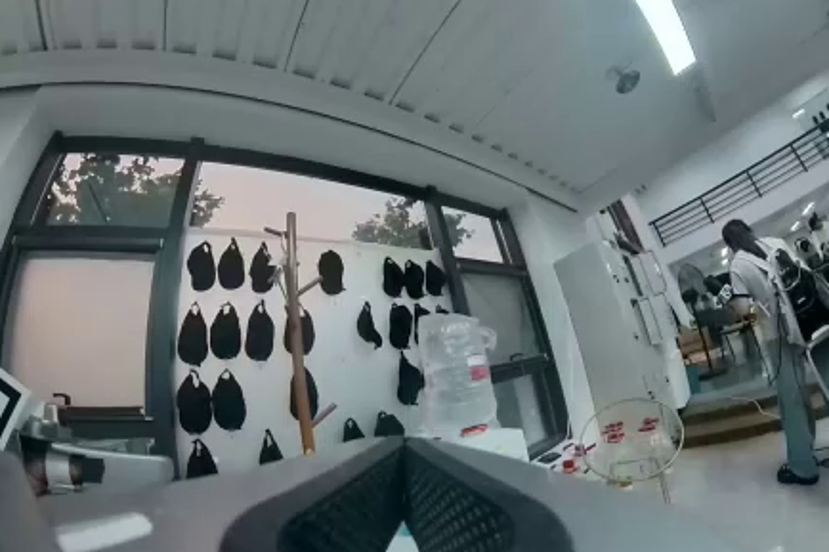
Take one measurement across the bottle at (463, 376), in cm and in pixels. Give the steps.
Actual span ≈ 25.3 cm
Edges: (425, 376), (489, 376)
Span in pixels = 489 - 425 = 64 px
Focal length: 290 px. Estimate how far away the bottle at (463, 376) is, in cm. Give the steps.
Depth = focal length × actual span / span in pixels = 290 × 25.3 / 64 = 114.6 cm
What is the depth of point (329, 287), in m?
1.57
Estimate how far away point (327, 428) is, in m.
1.31
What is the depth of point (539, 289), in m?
2.42
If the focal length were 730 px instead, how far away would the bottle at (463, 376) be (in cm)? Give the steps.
Depth = focal length × actual span / span in pixels = 730 × 25.3 / 64 = 288.6 cm
